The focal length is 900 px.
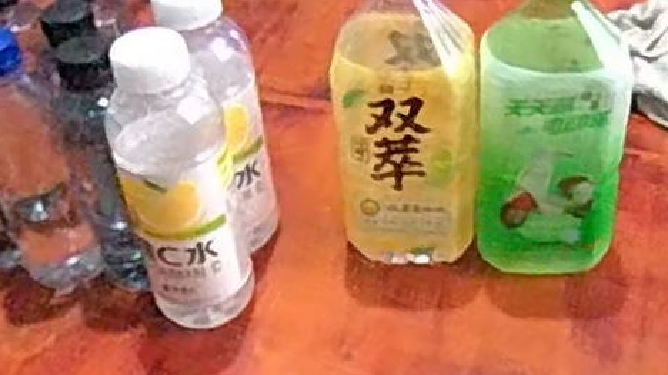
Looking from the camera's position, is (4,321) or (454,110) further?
(4,321)

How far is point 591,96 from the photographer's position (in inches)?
19.85

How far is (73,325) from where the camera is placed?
23.94 inches

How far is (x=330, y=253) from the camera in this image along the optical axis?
634 millimetres

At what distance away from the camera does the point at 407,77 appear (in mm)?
518

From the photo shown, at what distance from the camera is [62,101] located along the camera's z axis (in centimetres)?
57.6

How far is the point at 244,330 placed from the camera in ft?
1.938

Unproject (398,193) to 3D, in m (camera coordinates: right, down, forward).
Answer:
(0.042, 0.004, 0.576)

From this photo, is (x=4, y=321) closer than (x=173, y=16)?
No

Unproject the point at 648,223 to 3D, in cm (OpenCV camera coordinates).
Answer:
(22.4, 2.5, 62.7)

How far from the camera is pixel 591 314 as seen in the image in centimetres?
57.2

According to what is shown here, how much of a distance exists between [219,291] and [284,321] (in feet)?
0.166

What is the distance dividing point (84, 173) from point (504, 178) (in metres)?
0.279

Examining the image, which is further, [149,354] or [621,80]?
[149,354]

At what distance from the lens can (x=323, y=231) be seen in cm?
65.2

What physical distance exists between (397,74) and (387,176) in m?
0.078

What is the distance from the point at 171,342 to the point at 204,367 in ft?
0.106

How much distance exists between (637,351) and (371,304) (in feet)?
0.561

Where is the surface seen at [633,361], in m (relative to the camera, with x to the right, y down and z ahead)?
(0.183, 0.107, 0.541)

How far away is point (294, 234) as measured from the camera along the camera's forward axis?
654 mm

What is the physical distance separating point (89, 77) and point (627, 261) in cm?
37.2
